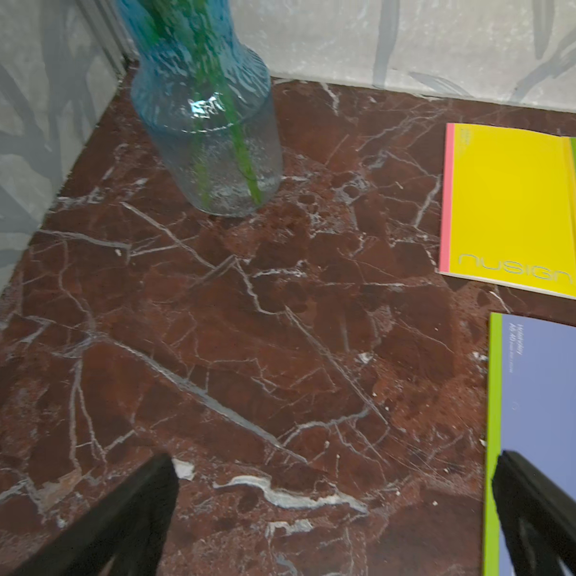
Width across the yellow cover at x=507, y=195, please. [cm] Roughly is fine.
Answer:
about 15 cm
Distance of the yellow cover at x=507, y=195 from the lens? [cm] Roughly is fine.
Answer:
about 38 cm
